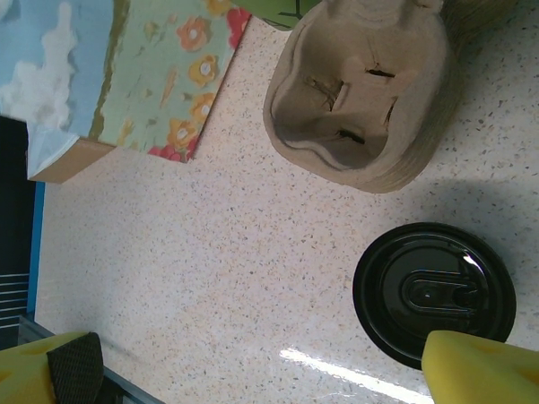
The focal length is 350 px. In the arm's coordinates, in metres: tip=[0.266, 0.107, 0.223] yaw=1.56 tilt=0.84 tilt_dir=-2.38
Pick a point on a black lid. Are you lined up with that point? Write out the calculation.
Black lid: at (428, 277)
Where the gripper would land if lowered straight down: (420, 290)
Gap right in the picture ~ 0.005 m
Gap up in the picture ~ 0.009 m
Picture right, in the arm's axes = (cos(yaw), sin(yaw)) = (cos(1.56), sin(1.56)) = (0.011, 1.000)
Picture up, in the arm's axes = (-sin(yaw), cos(yaw)) = (-1.000, 0.011)
Move = gap right * picture right + gap up * picture up = 0.005 * (0.011, 1.000) + 0.009 * (-1.000, 0.011) = (-0.009, 0.005) m
Goal = tip + move = (0.266, 0.107) + (-0.009, 0.005) = (0.257, 0.112) m
Distance to move = sqrt((-0.009)**2 + 0.005**2) = 0.010 m
Lined up (within 0.02 m)? 0.010 < 0.02, so yes
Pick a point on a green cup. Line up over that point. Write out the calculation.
Green cup: at (282, 13)
Where the gripper would land if lowered straight down: (420, 290)
Gap right in the picture ~ -0.098 m
Gap up in the picture ~ 0.237 m
Picture right, in the arm's axes = (cos(yaw), sin(yaw)) = (cos(1.56), sin(1.56)) = (0.011, 1.000)
Picture up, in the arm's axes = (-sin(yaw), cos(yaw)) = (-1.000, 0.011)
Move = gap right * picture right + gap up * picture up = -0.098 * (0.011, 1.000) + 0.237 * (-1.000, 0.011) = (-0.238, -0.095) m
Goal = tip + move = (0.266, 0.107) + (-0.238, -0.095) = (0.028, 0.012) m
Distance to move = sqrt((-0.238)**2 + (-0.095)**2) = 0.256 m
Already lined up (within 0.02 m)? 0.256 >= 0.02, so no
